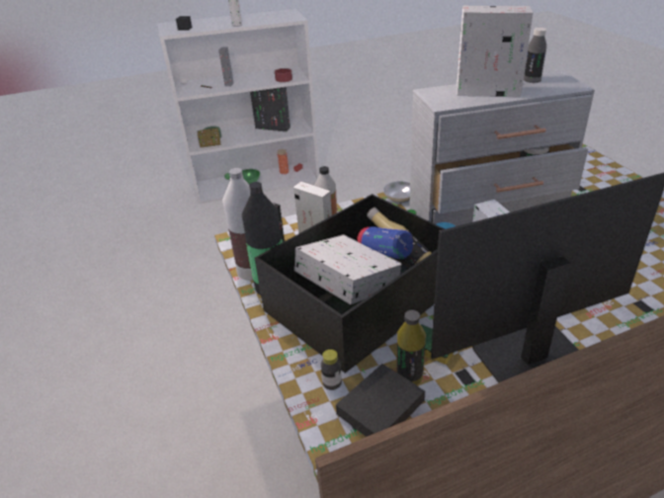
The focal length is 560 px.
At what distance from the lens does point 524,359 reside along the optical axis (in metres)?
1.237

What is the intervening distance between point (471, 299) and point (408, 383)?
9.35 inches

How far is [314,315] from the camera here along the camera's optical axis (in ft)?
4.084

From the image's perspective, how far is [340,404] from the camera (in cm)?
115.1

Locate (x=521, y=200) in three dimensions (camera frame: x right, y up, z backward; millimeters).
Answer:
(538, 139, -1575)

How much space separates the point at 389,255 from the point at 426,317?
0.184 m

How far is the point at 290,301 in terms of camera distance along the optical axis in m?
1.306

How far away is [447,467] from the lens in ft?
3.685

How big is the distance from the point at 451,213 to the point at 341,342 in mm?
545

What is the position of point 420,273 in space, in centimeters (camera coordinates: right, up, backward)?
(20.7, -5.7, -130.9)

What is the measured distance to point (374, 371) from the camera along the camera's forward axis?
1.217 meters

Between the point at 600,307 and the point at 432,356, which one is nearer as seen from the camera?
the point at 432,356

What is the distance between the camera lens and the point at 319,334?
1.267 m

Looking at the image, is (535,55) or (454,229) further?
(535,55)

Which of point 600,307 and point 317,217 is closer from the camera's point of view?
point 600,307

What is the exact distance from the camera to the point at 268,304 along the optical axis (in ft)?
4.608

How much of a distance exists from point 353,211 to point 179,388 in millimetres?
1189
